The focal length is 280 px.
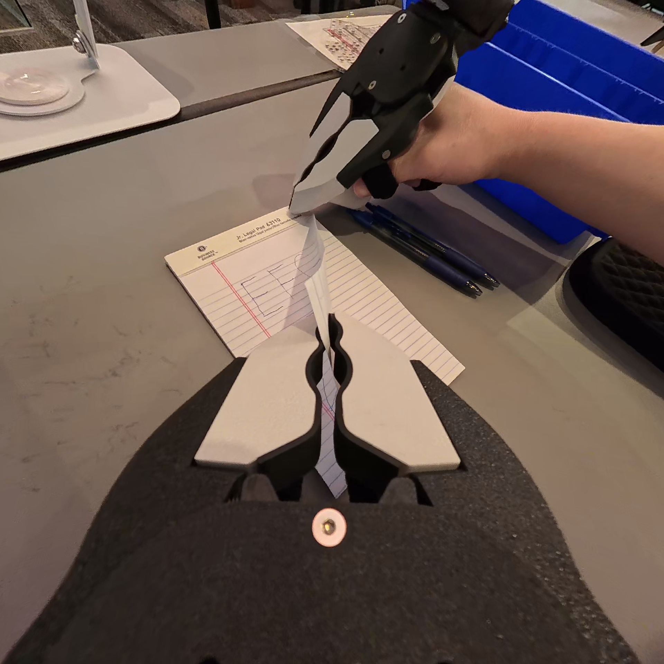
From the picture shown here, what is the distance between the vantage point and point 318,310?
115 millimetres

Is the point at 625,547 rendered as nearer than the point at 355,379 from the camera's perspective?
No

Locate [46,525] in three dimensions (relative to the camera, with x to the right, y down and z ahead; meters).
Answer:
(-0.138, 0.094, 0.135)

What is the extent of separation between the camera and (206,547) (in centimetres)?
4.6

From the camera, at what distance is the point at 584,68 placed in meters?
0.336

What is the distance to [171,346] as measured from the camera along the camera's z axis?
0.184 meters

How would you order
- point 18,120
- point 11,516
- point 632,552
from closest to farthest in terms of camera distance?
1. point 11,516
2. point 632,552
3. point 18,120

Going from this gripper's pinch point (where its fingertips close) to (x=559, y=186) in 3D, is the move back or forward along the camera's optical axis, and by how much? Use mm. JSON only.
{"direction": "forward", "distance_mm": 73}

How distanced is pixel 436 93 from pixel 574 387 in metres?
0.234

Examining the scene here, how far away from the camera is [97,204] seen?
226mm

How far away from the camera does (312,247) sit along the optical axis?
0.238 metres

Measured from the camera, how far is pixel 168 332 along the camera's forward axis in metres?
0.188

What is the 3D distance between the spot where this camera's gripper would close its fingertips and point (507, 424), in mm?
152

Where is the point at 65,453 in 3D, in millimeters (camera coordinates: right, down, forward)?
(-142, 65, 149)

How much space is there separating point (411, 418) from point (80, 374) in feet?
0.642

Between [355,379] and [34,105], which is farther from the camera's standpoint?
[34,105]

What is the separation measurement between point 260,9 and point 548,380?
329.9 centimetres

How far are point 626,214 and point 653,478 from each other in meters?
0.190

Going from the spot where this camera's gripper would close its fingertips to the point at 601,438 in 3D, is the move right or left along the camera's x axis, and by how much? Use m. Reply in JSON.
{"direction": "right", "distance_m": 0.196}

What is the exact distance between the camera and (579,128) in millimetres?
198

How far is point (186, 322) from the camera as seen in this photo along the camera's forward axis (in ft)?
0.634

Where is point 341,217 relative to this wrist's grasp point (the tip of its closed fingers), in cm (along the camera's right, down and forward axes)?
(1.0, -10.1, 11.9)

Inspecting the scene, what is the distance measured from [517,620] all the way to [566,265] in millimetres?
338

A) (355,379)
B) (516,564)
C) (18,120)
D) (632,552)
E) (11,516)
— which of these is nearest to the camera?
(516,564)

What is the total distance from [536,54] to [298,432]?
548 mm

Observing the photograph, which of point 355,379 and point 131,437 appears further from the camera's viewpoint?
point 131,437

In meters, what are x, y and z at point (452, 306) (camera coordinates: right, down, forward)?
(0.102, -0.022, 0.235)
